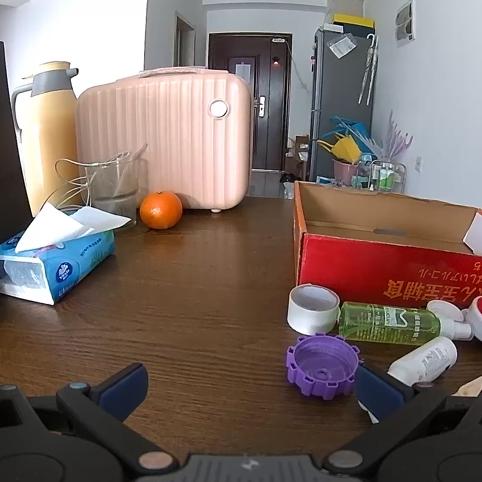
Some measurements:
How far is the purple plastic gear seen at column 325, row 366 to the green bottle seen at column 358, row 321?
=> Looks like 0.048 m.
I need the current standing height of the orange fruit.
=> It stands 0.050 m high.
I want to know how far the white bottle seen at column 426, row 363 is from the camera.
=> It's about 0.203 m away.
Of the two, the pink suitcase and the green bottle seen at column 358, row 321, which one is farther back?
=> I'd go with the pink suitcase.
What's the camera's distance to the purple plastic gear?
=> Roughly 0.229 m from the viewpoint.
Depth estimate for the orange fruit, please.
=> Estimated at 0.449 m.
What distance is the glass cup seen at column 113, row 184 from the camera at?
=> The depth is 0.453 m.
